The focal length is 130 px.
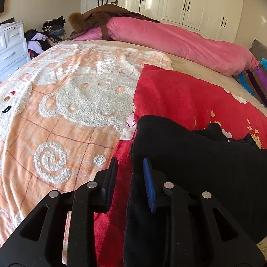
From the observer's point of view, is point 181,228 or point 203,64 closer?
point 181,228

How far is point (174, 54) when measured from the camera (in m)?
0.532

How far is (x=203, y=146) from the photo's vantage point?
0.147 meters

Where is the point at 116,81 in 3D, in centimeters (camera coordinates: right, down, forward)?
(-4.2, -12.8, 29.2)

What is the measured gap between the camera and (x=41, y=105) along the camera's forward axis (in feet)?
0.707

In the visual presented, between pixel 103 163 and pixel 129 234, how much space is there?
10.1 cm

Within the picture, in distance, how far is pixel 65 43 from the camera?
1.835 feet

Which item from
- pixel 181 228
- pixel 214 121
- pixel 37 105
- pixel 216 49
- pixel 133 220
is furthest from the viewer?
pixel 216 49

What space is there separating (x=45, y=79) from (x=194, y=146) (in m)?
0.396

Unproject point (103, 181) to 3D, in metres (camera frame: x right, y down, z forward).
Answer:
(-0.021, 0.034, 0.083)

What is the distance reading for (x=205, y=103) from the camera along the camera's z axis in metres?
0.265

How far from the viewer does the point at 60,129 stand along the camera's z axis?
7.43 inches

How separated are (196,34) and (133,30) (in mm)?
380

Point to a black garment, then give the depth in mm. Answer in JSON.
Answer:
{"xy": [208, 172], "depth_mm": 129}

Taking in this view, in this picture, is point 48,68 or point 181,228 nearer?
point 181,228

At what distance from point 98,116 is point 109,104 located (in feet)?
0.125

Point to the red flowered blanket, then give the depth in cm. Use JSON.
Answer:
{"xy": [181, 103], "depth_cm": 23.6}

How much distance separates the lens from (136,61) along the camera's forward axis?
0.395 m

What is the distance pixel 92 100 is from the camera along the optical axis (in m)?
0.239
